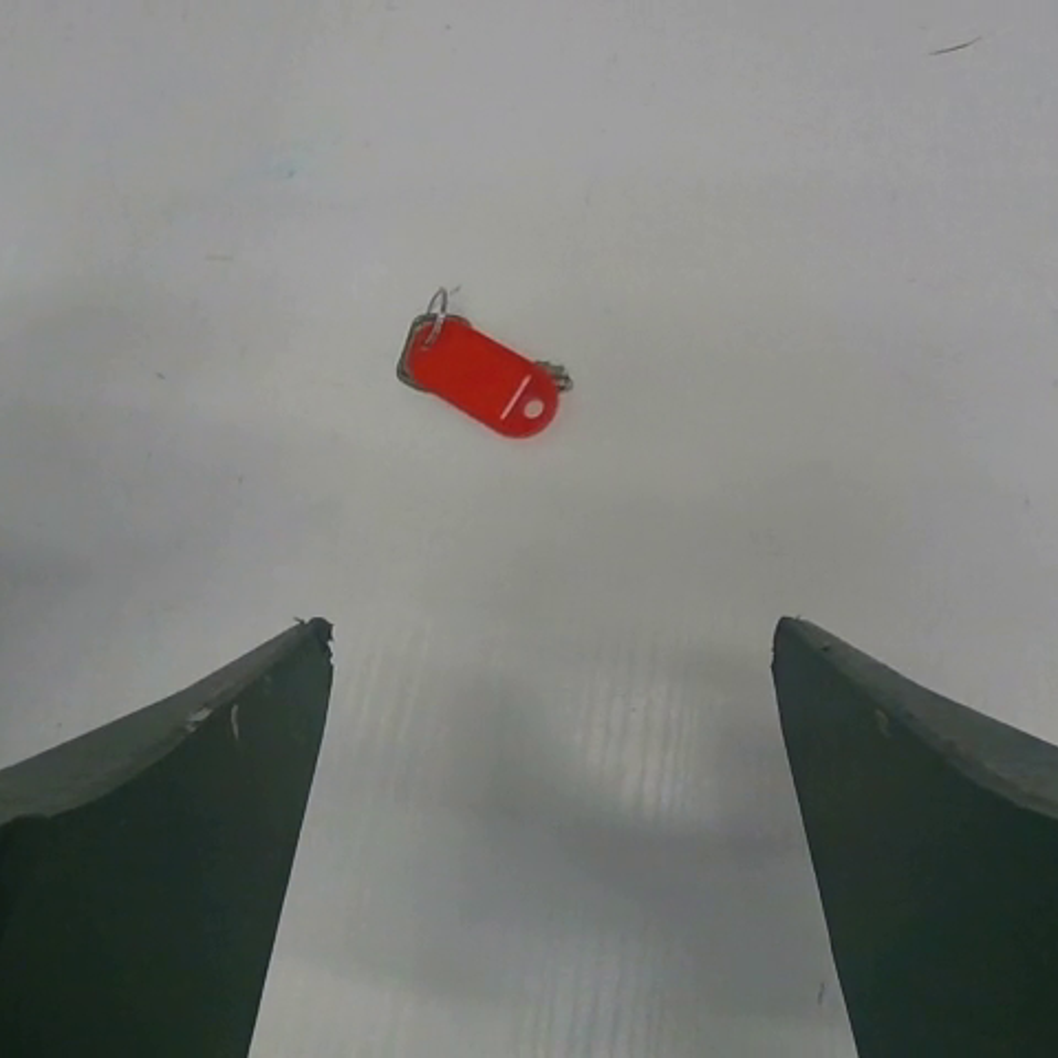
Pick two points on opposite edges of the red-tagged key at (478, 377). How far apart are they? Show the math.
Physical span: about 2.1 cm
Edges: (459, 408), (499, 345)
Span in pixels = sqrt((499 - 459)^2 + (408 - 345)^2) = 75 px
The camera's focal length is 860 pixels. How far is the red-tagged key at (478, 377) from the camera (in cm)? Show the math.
Depth = focal length * physical span / span in pixels = 860 * 2.1 / 75 = 24.1 cm
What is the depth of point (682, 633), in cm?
21.5
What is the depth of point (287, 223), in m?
0.275
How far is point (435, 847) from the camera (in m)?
0.213
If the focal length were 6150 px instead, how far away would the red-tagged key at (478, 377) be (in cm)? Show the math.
Depth = focal length * physical span / span in pixels = 6150 * 2.1 / 75 = 172.2 cm
